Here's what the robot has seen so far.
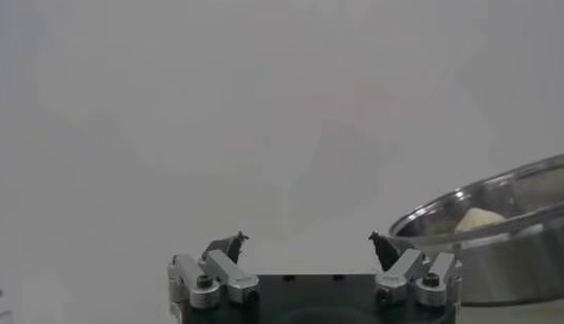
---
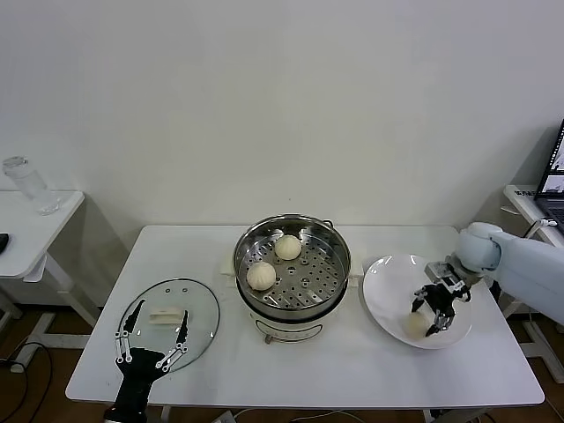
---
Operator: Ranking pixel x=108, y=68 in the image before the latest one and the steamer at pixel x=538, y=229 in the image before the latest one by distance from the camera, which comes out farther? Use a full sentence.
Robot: Measured from the camera, the farther of pixel x=108, y=68 in the image before the latest one and the steamer at pixel x=538, y=229 in the image before the latest one is pixel x=108, y=68 in the image before the latest one.
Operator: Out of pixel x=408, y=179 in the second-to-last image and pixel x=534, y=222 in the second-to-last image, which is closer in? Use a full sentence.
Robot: Looking at pixel x=408, y=179 in the second-to-last image and pixel x=534, y=222 in the second-to-last image, the camera sits closer to pixel x=534, y=222 in the second-to-last image.
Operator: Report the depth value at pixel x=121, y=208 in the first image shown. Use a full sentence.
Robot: From the look of it, pixel x=121, y=208 in the first image shown is 651 mm from the camera.
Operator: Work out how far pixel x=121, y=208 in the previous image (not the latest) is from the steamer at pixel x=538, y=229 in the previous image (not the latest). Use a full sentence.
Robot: The segment joining pixel x=121, y=208 in the previous image (not the latest) and the steamer at pixel x=538, y=229 in the previous image (not the latest) has a length of 639 mm.
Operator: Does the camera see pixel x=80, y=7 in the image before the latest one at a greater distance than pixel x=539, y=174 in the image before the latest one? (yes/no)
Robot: yes
